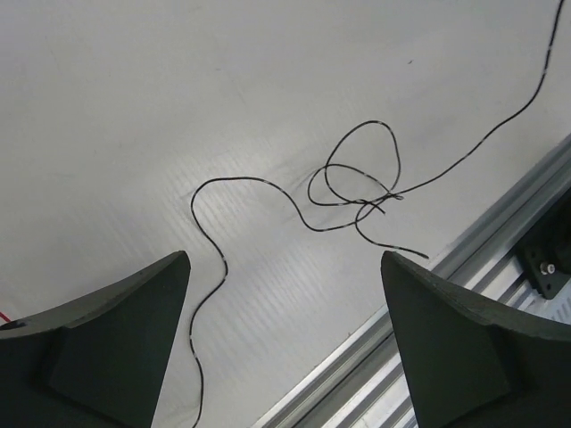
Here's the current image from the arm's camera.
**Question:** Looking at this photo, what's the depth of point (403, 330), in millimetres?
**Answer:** I'd say 122 mm.

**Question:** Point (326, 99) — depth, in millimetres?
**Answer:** About 276 mm from the camera.

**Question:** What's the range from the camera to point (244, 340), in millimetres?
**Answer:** 245 mm.

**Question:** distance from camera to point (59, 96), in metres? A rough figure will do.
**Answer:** Approximately 0.21 m.

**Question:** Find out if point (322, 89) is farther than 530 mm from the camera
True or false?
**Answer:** False

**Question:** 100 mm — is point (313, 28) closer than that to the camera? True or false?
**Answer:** False

